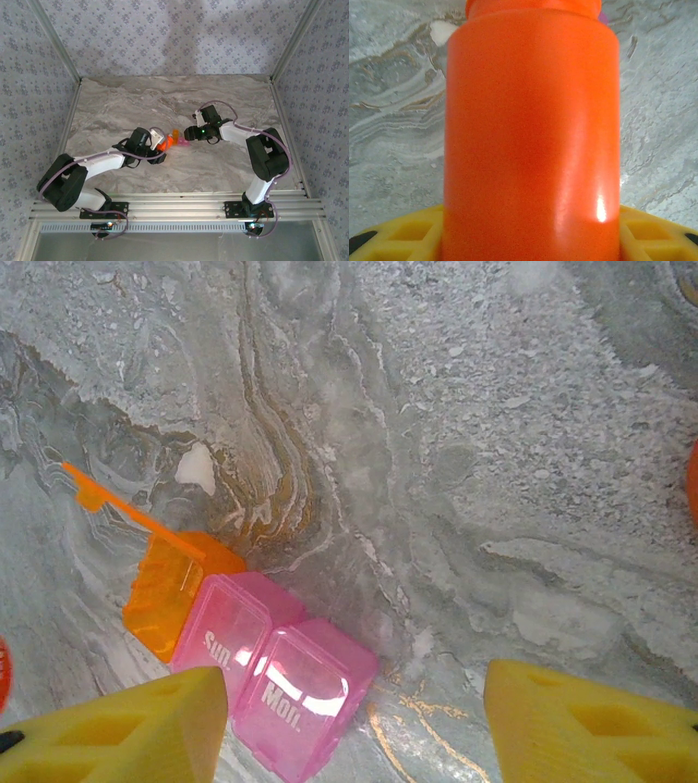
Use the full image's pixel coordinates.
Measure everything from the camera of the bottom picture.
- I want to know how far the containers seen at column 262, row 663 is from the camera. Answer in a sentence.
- From the lens, the containers seen at column 262, row 663 is about 121 mm away.
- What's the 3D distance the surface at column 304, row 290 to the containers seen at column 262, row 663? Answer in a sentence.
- The containers seen at column 262, row 663 lies at a distance from the surface at column 304, row 290 of about 121 mm.
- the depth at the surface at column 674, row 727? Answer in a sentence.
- In camera coordinates, the surface at column 674, row 727 has a depth of 62 mm.
